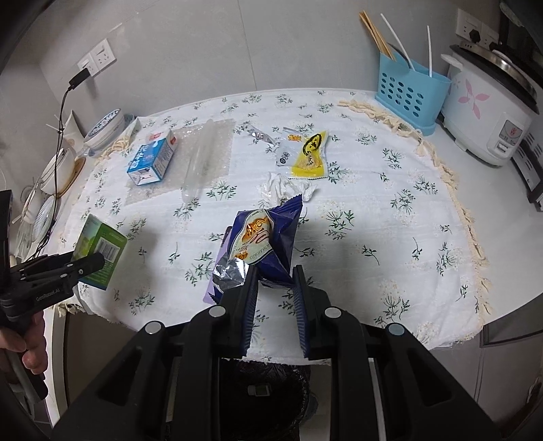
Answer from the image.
Looking at this photo, what's the depth of pixel 370,352 (cm)?
Answer: 6.0 centimetres
If I'm looking through this camera, how far away is pixel 347,208 (cm)?
Answer: 26.4 centimetres
How far from the camera would you say pixel 375,201 is (cm)?
Answer: 26.2 centimetres
Tell which is farther away: pixel 369,175 or pixel 446,243.
Answer: pixel 369,175
camera to pixel 113,303 distance pls
Measure in cm.
Answer: 23.7 centimetres
Depth reading at pixel 368,77 (cm)?
Answer: 39.2 centimetres
